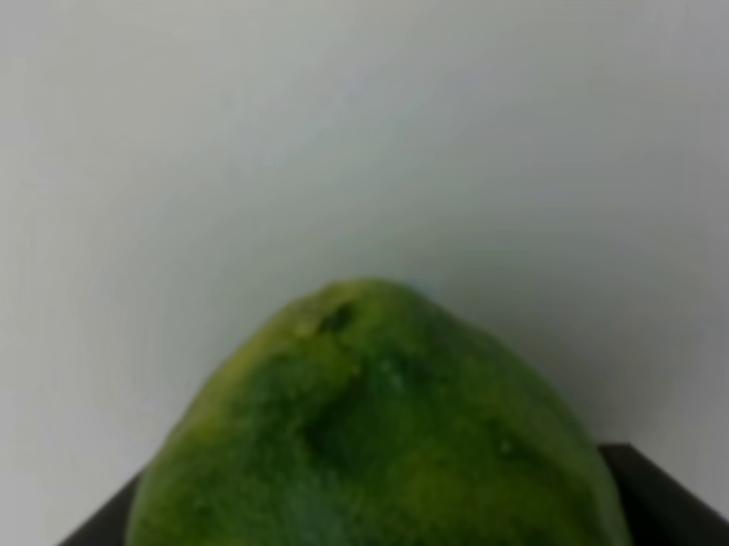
> Work out how far the point at 574,364 is from the point at 13,353.
A) 3.5 inches B) 2.2 inches
A
> how far is the point at 522,20 from the point at 604,397 in real life
A) 2.4 inches B) 3.9 inches
A
> How far back from the lens is the point at 522,20?
A) 8.1 inches B) 4.1 inches
B
